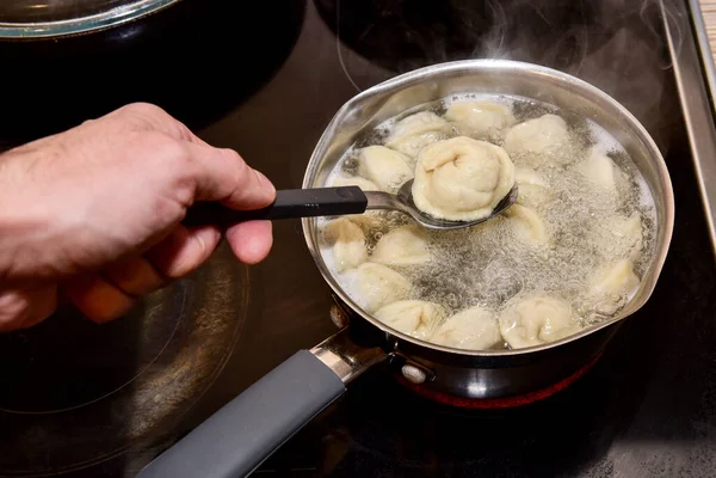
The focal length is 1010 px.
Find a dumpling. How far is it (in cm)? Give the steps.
Position in the image: (462, 178)
Edges: (413, 188), (513, 169)
Size in pixels = √((513 - 413)² + (188 - 169)²) = 102 px
True size ≈ 4.8 cm
Depth = focal length × true size / size in pixels = 1010 × 4.8 / 102 = 47.5 cm
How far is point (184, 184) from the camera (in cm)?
41.1
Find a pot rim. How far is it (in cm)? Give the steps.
Position in the image: (473, 67)
Edges: (308, 164), (673, 214)
Size in pixels = √((673 - 308)² + (214 - 164)²) = 368 px
True size ≈ 18.9 cm
Depth = focal length × true size / size in pixels = 1010 × 18.9 / 368 = 51.9 cm
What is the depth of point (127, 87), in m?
0.58
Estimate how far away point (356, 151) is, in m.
0.54
